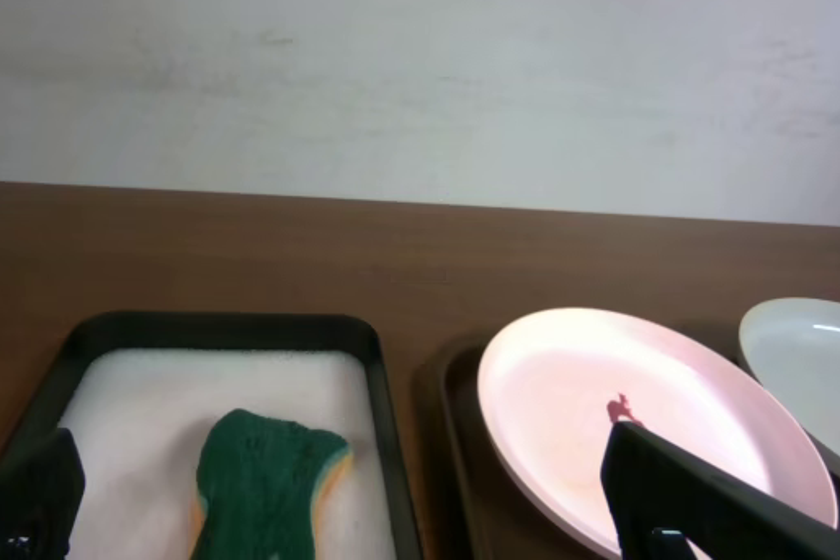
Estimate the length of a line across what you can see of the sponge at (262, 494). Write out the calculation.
True size ≈ 5.9 cm
Edge pixels: (196, 479), (317, 508)
Size in the image = sqrt((317 - 196)^2 + (508 - 479)^2) = 124 px
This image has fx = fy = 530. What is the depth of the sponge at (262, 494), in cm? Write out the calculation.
Distance from the camera = focal length * true size / size in the image = 530 * 5.9 / 124 = 25.2 cm
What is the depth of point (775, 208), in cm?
66.6
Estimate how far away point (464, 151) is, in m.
0.605
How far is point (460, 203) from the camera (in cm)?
63.7
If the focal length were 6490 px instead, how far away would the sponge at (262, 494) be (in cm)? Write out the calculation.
Distance from the camera = focal length * true size / size in the image = 6490 * 5.9 / 124 = 308.8 cm
